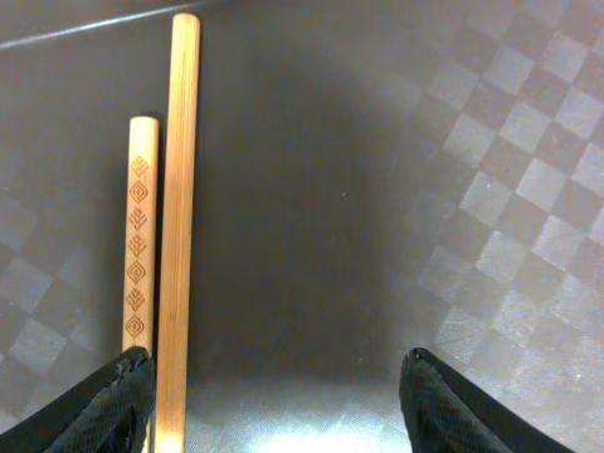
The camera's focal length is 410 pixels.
How far do you reckon the chopsticks located at (178, 189) is from the surface at (526, 388)? Use a full sentence. -> The distance from the chopsticks located at (178, 189) to the surface at (526, 388) is 11.2 cm.
Estimate how far from the lens the chopsticks located at (178, 189) is. Use a full sentence. -> The chopsticks located at (178, 189) lies at roughly 10.9 cm from the camera.
Is the surface at (135, 258) less than 20 cm out from the lens? Reply YES or NO. -> YES.
Compute the norm of the vector from the surface at (496, 359) to the surface at (373, 345). Use a full sentence. -> A string stretched from the surface at (496, 359) to the surface at (373, 345) would measure 3.5 cm.
how far away is the surface at (108, 339) from the camera in this shot
Use a full sentence. -> The z-distance from the camera to the surface at (108, 339) is 10.7 cm.
How far from the surface at (540, 145) is the surface at (595, 191)? Use a full sentence. -> The segment joining the surface at (595, 191) and the surface at (540, 145) has a length of 2.1 cm.
How far does the camera sit from the surface at (496, 359)? Use a full sentence. -> Measured from the camera, the surface at (496, 359) is 11.9 cm away.
How far would I have to move to get from the surface at (108, 339) to the surface at (135, 258) in a straight line? Use a full sentence. -> The surface at (108, 339) and the surface at (135, 258) are 2.4 cm apart.
